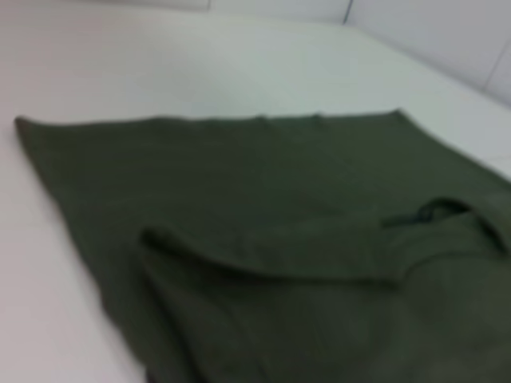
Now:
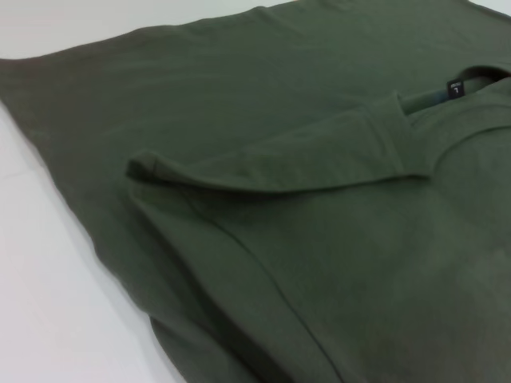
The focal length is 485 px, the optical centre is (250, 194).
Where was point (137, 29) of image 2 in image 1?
[157, 117]
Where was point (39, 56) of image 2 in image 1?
[66, 123]
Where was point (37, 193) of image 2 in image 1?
[52, 243]
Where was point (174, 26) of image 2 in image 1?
[188, 119]
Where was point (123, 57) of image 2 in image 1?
[140, 137]
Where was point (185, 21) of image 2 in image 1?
[196, 116]
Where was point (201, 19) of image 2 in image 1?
[210, 117]
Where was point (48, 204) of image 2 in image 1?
[61, 254]
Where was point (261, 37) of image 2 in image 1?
[260, 140]
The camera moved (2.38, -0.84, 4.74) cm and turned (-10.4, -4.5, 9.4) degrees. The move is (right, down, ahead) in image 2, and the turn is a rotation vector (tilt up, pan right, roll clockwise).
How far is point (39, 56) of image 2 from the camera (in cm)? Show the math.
Match in image 1: (66, 123)
Lens distortion: small
Without the rotation = (66, 123) rotated by (10.4, 4.5, -9.4) degrees = (86, 62)
Shift in x = 86 - 39 = 47 px
Pixels from centre = 86 - 250 = -164 px
Depth = (focal length * move right - pixels from centre * move ahead) / shift = (485 * 2.38 - (-164) * 4.74) / 47 = (1154.3 - (-777.36)) / 47 = 1931.66 / 47 = 41.1 cm
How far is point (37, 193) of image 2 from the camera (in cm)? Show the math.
Match in image 1: (52, 243)
Lens distortion: small
Without the rotation = (52, 243) rotated by (10.4, 4.5, -9.4) degrees = (99, 183)
Shift in x = 99 - 37 = 62 px
Pixels from centre = 99 - 250 = -151 px
Depth = (focal length * move right - pixels from centre * move ahead) / shift = (485 * 2.38 - (-151) * 4.74) / 62 = (1154.3 - (-715.74)) / 62 = 1870.04 / 62 = 30.2 cm
